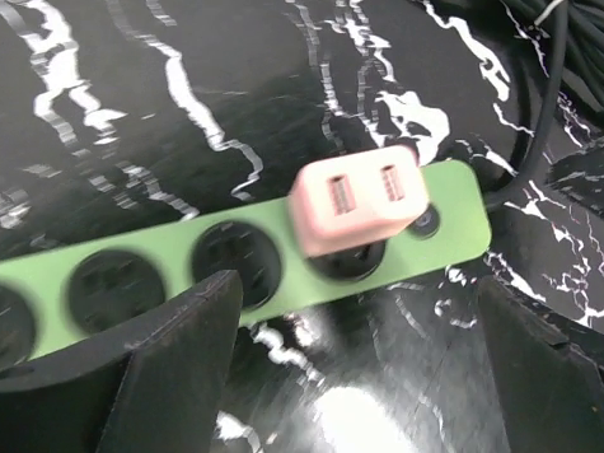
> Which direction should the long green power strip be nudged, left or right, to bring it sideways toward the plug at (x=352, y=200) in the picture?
right
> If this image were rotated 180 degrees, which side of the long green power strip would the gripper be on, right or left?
left
